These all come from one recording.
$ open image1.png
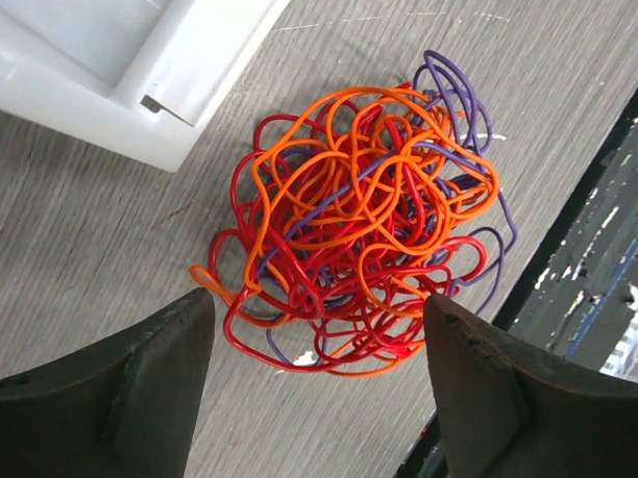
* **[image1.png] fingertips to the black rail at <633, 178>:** 223 millimeters
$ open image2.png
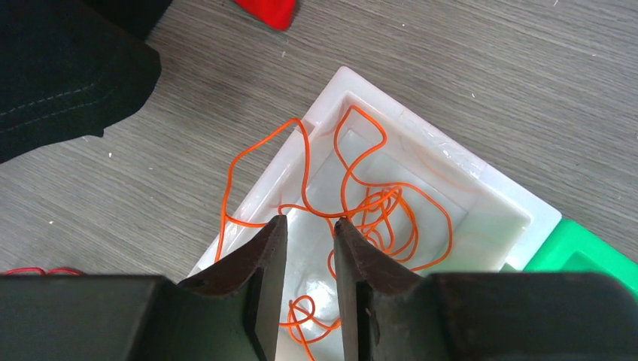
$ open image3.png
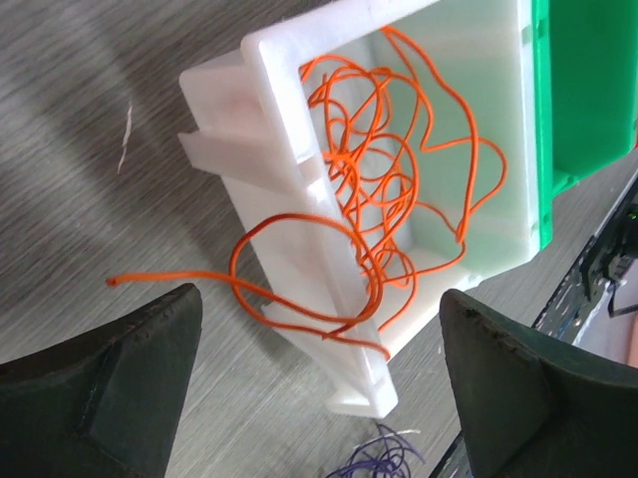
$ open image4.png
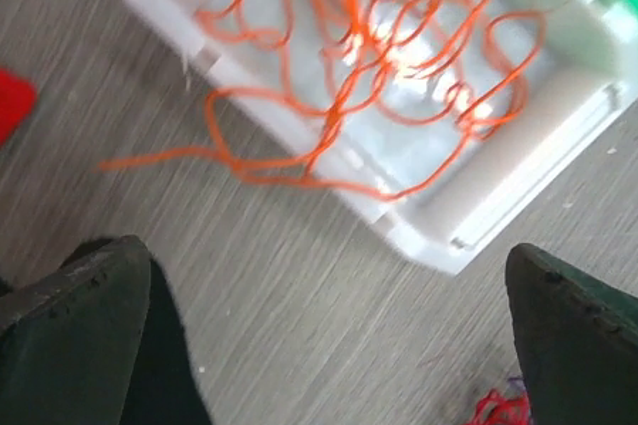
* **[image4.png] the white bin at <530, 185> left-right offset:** Right by 90 millimeters
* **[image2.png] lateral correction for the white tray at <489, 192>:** Right
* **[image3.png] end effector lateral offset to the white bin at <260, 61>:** Left by 12 millimeters
